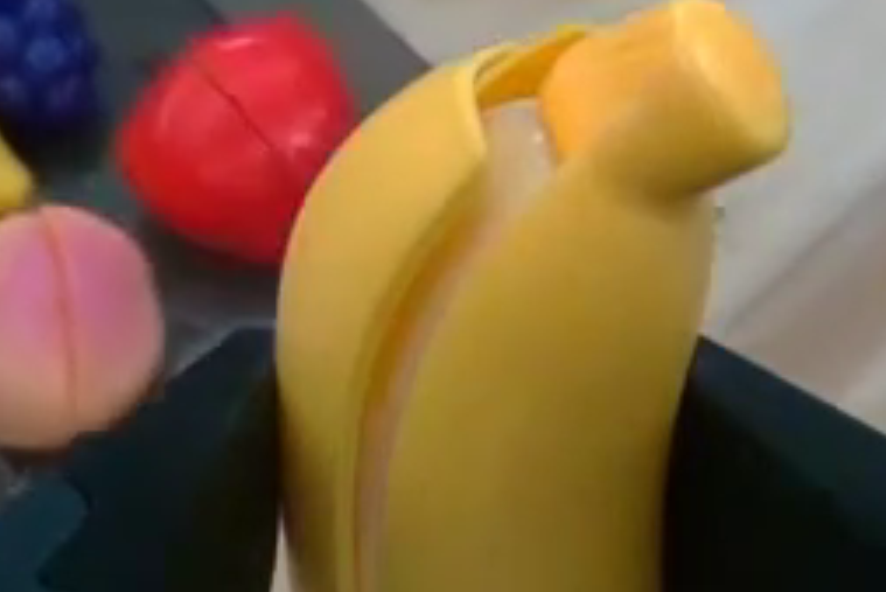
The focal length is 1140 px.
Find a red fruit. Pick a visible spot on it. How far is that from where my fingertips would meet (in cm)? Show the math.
Where the fingertips would meet: at (449, 374), depth ~ 11.0 cm
Red fruit: at (243, 117), depth ~ 26.1 cm
Forward = object depth - fingertip depth = 26.1 - 11.0 = 15.1 cm
Right of the fingertips ~ -3.3 cm
Down from the fingertips ~ -3.2 cm
Straight-line distance = sqrt(forward**2 + right**2 + down**2) = sqrt(15.1**2 + (-3.3)**2 + (-3.2)**2) = 15.8 cm
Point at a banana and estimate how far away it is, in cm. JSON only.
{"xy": [499, 257], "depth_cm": 7.8}
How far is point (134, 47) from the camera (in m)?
0.325
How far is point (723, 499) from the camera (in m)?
0.082
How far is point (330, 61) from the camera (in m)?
0.277
